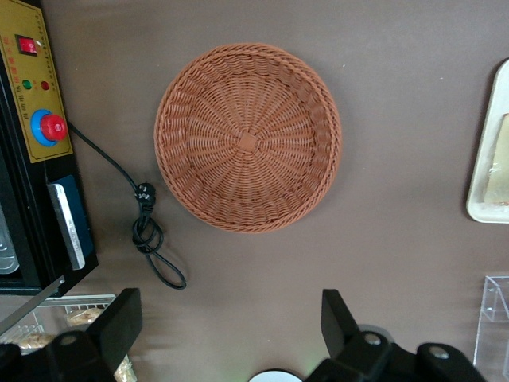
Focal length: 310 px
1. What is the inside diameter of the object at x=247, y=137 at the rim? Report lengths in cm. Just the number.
27
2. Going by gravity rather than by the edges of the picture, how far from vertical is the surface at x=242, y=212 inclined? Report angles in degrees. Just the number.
38
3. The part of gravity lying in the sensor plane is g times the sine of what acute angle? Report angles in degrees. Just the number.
18
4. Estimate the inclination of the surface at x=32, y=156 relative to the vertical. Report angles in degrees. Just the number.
2
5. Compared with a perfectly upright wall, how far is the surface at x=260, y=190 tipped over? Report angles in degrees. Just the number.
89
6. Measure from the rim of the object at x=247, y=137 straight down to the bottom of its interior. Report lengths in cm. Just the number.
4
